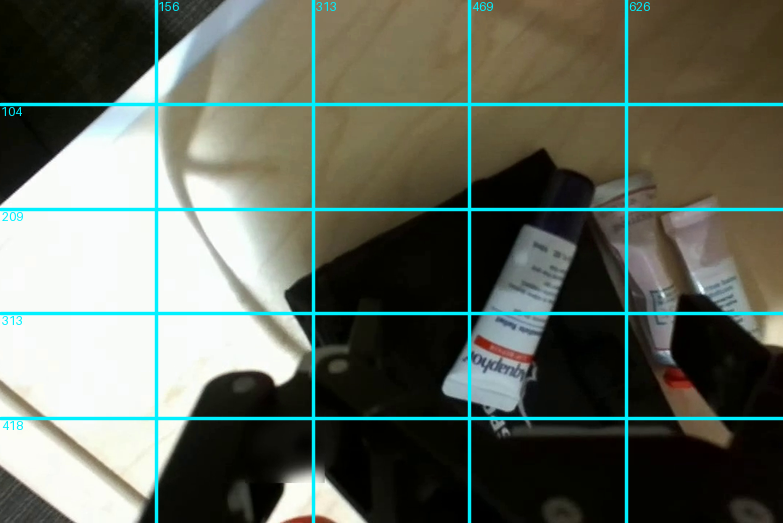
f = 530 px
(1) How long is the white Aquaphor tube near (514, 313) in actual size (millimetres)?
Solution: 85 mm.
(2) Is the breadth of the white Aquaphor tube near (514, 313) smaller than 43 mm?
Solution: Yes.
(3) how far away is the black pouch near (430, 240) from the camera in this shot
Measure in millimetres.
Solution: 181 mm.
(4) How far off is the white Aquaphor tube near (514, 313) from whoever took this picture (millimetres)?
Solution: 174 mm.
